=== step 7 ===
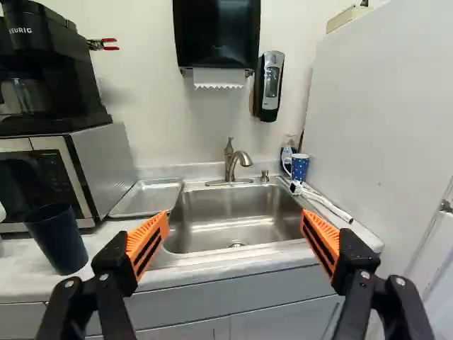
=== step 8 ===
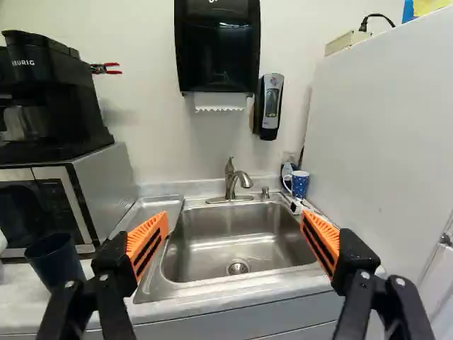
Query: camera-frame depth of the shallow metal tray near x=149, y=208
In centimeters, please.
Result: Estimated at 84.9 cm.
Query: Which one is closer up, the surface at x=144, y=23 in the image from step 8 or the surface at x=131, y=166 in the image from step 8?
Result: Going with the surface at x=144, y=23 in the image from step 8.
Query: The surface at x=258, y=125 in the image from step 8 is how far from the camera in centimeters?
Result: 83.6 cm or so.
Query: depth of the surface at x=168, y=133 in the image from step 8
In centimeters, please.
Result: The camera is 84.8 cm from the surface at x=168, y=133 in the image from step 8.
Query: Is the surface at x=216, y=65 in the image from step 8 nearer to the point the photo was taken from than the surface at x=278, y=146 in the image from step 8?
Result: Yes.
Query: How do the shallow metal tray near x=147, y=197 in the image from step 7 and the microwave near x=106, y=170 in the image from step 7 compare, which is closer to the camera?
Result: That would be the microwave.
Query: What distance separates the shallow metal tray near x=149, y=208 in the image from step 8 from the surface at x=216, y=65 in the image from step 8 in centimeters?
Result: Around 70.9 cm.
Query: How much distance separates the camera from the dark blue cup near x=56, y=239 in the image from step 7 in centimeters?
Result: About 37.5 cm.
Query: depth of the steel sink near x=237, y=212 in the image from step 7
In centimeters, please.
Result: Approximately 91.2 cm.
